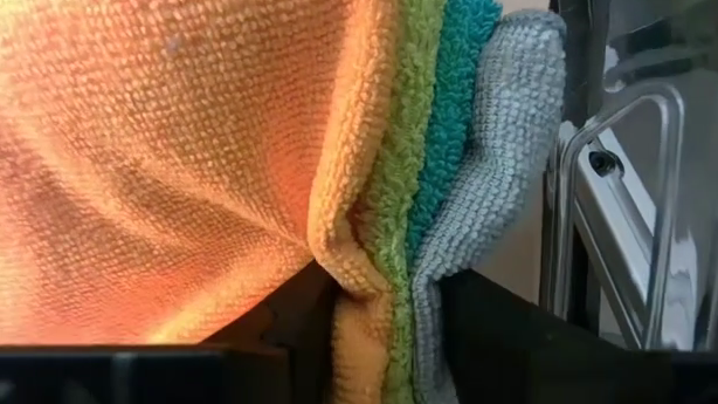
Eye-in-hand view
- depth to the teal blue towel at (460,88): 8 centimetres
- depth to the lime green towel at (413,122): 8 centimetres
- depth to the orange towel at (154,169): 9 centimetres
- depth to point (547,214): 16 centimetres
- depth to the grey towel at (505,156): 8 centimetres
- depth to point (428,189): 8 centimetres
